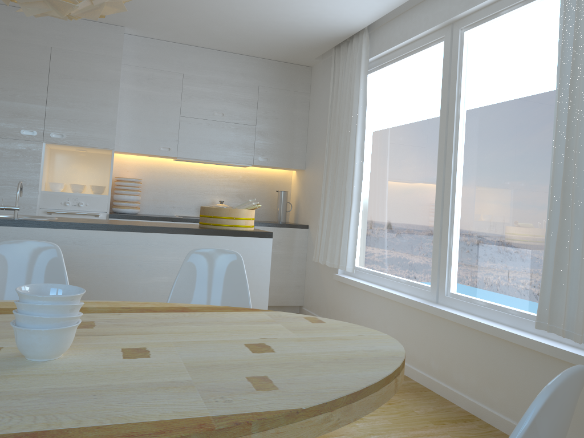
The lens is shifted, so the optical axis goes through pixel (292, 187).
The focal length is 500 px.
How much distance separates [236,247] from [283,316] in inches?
57.3

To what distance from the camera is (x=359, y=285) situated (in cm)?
416

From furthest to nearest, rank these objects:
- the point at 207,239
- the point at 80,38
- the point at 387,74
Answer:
1. the point at 80,38
2. the point at 387,74
3. the point at 207,239

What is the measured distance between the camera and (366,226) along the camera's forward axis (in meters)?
4.41

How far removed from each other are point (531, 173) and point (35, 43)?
13.5 feet

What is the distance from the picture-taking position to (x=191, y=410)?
0.94m

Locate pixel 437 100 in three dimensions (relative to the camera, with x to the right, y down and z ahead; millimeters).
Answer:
(1044, -620, 3616)

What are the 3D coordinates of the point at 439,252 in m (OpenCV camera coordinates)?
(1.00, 0.45, 3.42)

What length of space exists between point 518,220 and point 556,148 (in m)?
0.55

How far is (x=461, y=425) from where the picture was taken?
275 centimetres

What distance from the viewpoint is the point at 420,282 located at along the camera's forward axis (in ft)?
11.9

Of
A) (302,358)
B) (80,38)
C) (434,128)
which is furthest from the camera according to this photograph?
(80,38)

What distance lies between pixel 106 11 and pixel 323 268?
3825 millimetres

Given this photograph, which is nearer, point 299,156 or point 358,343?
point 358,343

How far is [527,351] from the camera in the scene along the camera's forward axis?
102 inches

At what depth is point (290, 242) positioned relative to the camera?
208 inches

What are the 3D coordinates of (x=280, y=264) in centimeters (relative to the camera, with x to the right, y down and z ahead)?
(-12, 81, 525)

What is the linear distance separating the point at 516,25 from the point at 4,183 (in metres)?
4.14

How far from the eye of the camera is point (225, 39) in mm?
4892

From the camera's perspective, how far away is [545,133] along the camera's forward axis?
8.92ft

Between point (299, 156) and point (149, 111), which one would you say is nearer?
point (149, 111)

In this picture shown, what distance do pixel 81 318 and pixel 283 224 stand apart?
3.73 m

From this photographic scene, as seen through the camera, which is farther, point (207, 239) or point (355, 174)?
point (355, 174)
